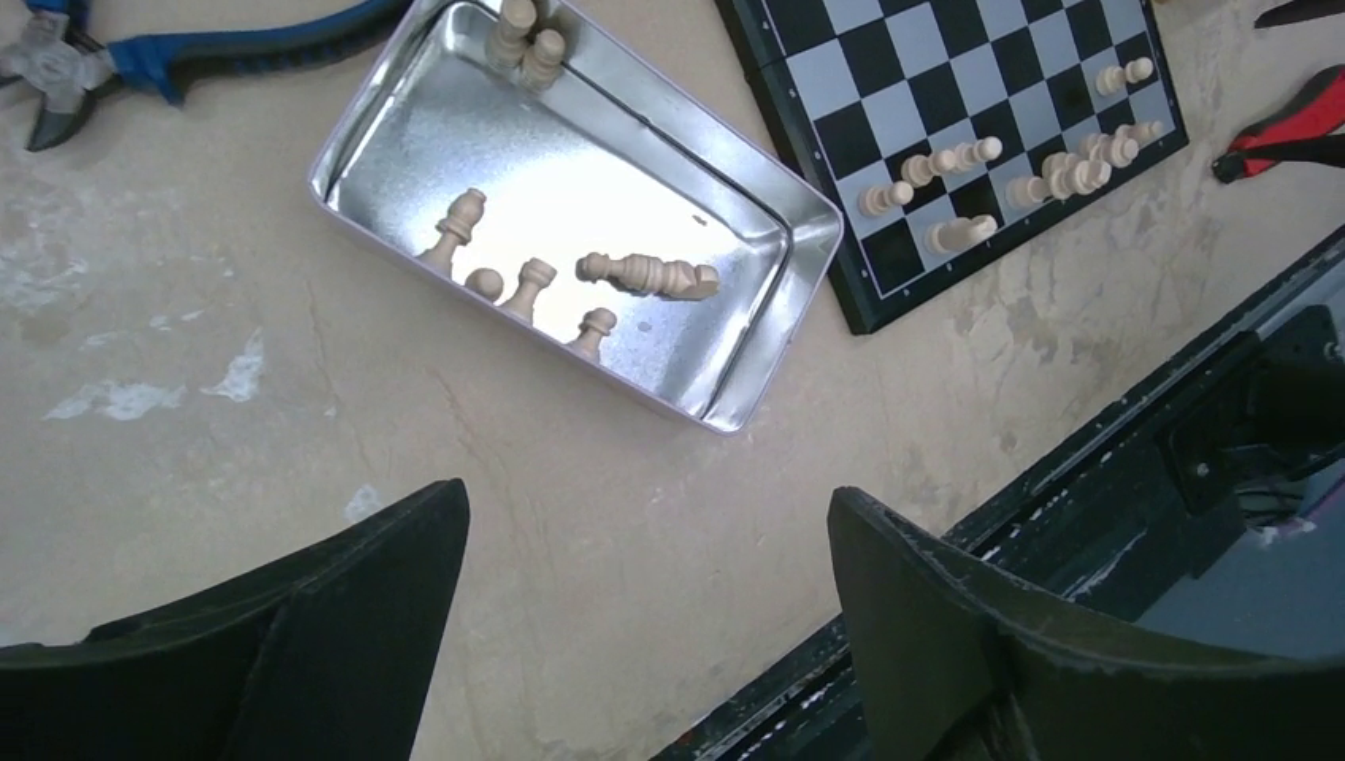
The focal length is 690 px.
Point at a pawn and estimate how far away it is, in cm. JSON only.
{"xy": [600, 321], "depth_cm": 31.0}
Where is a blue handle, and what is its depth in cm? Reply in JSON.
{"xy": [160, 62], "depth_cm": 23.3}
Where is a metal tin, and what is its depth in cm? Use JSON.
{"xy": [614, 173], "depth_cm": 31.4}
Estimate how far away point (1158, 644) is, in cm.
6.7
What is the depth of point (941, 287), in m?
0.371
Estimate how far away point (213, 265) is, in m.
0.260
